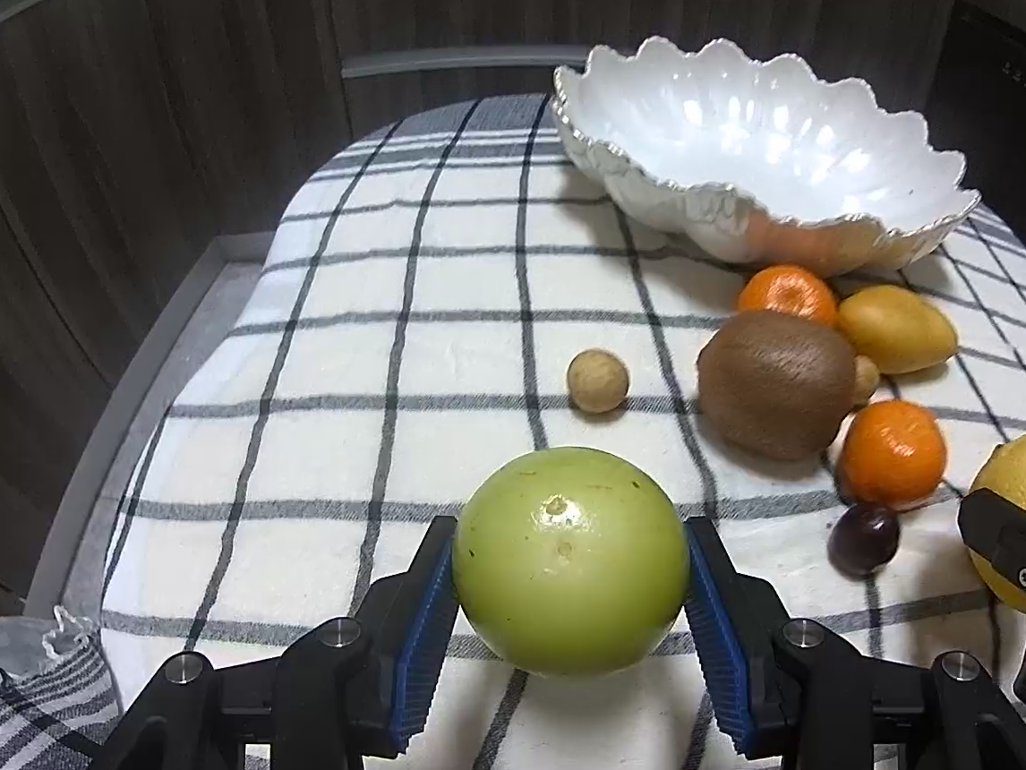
Operator: If the green round fruit seen at (x=568, y=550) and the kiwi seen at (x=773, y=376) traded places in a tray, with the kiwi moving to where the green round fruit seen at (x=568, y=550) is, which way in the image would the kiwi move, right or left?
Robot: Left.
Operator: Pushing the orange fruit seen at (x=892, y=457) in a straight line until it touches the green round fruit seen at (x=568, y=550): which way does the orange fruit seen at (x=892, y=457) travel in the camera's view, right or left?
Robot: Left.
Operator: To get the kiwi out of the picture by the longest sideways route, do I slide it right or left?
Robot: Left.
Operator: A time-of-flight sensor at the camera times light round trips. Which gives the longer round trip: the green round fruit seen at (x=568, y=550) or the kiwi?
Robot: The kiwi.
Operator: If a lamp at the camera lit two equally pale objects, which would get less light, the green round fruit seen at (x=568, y=550) or the kiwi?
Robot: The kiwi.
Operator: With col = int(2 * x / width), which index would the orange fruit seen at (x=892, y=457) get, column 1 or column 0?
Robot: Column 1.
